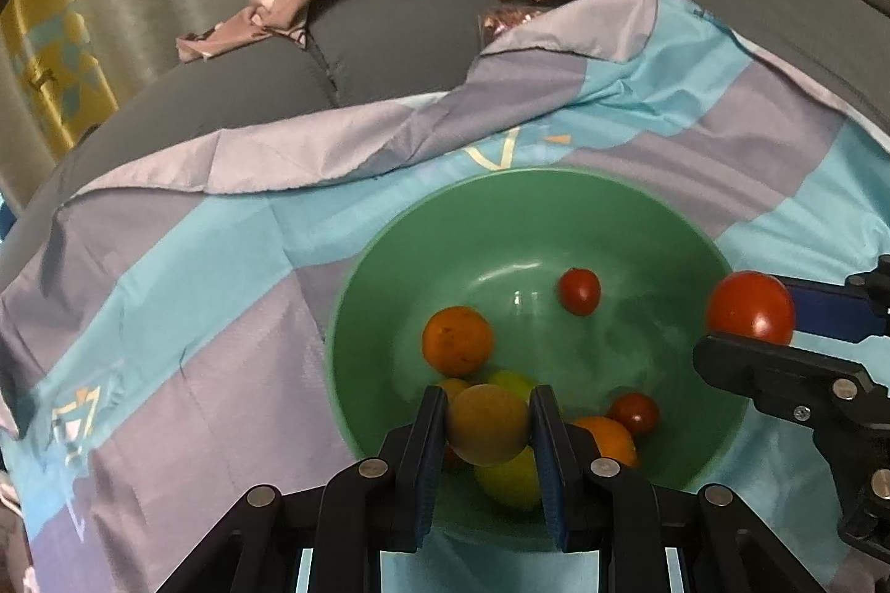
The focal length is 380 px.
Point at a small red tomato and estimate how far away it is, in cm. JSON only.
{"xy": [580, 290], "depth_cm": 23.5}
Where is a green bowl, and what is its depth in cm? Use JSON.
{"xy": [482, 220], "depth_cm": 23.5}
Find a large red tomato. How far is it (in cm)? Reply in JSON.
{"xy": [749, 307], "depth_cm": 9.0}
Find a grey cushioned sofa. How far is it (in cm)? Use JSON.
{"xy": [383, 36], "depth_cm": 39.2}
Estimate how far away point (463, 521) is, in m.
0.128
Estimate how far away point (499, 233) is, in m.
0.245
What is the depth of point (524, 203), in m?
0.234
